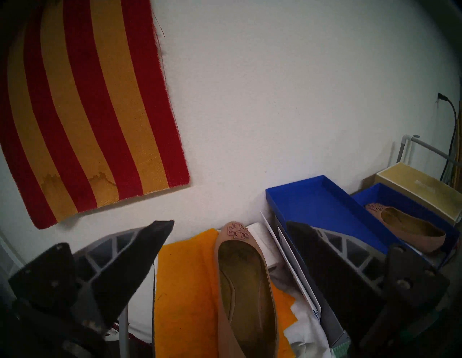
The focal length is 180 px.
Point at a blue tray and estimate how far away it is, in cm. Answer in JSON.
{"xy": [315, 202], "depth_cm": 42.6}
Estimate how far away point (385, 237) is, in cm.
28.8
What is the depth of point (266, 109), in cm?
35.3
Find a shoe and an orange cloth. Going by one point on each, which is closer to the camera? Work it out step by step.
Shoe: pixel (247, 320), depth ≈ 20.8 cm
Orange cloth: pixel (186, 290), depth ≈ 25.1 cm
Comparison: 20.8 < 25.1
Closer to the camera: shoe
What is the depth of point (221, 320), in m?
0.183
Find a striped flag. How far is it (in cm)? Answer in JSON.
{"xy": [90, 137], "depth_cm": 27.4}
